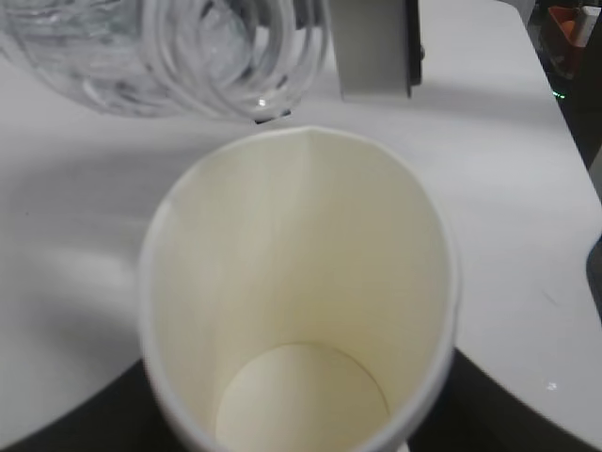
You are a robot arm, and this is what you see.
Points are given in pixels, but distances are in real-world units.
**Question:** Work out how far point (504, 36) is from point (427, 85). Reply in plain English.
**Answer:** I'd say 0.163 m.

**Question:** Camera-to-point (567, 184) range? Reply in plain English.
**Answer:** Roughly 0.302 m from the viewpoint.

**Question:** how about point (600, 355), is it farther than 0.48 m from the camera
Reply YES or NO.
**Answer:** NO

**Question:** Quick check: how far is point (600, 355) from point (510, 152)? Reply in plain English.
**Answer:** approx 0.161 m

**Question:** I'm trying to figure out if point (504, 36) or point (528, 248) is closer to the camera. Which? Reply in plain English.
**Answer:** Point (528, 248).

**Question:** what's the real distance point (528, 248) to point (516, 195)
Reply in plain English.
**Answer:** I get 0.047 m.

